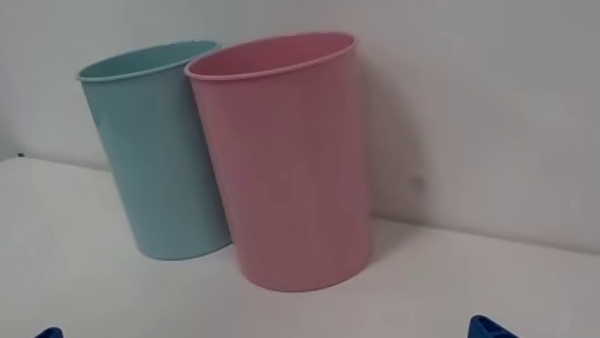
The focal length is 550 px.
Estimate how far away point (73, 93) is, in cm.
91.0
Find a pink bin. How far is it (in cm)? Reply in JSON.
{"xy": [286, 142], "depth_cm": 46.2}
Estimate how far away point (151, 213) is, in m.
0.602
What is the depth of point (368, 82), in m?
0.574
